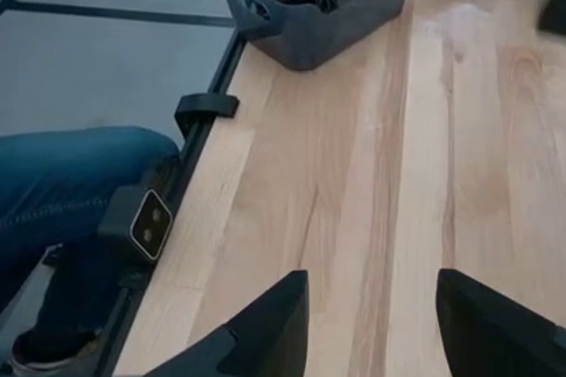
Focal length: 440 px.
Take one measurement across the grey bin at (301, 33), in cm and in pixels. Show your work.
Real size ≈ 17.9 cm
Opposite edges: (234, 17), (394, 17)
Size in pixels = 394 − 234 = 160 px
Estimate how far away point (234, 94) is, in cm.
45.3
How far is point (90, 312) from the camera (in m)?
0.891
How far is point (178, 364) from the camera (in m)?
0.063
